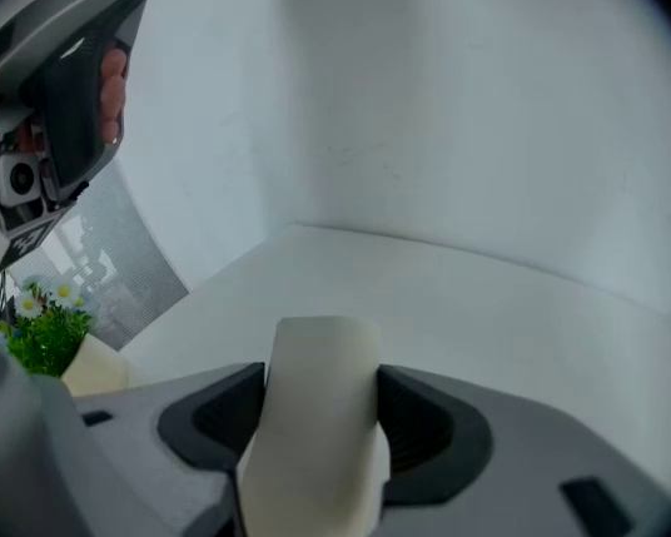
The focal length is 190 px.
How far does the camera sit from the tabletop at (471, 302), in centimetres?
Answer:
17.3 cm.
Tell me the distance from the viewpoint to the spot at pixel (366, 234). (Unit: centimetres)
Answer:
29.2 cm.
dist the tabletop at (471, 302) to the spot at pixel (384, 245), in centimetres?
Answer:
13.4 cm.
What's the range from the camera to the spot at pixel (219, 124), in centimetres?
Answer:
34.9 cm.
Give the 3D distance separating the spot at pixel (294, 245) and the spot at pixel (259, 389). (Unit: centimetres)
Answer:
24.9 cm.
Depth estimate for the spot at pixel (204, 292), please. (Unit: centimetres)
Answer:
25.6 cm.
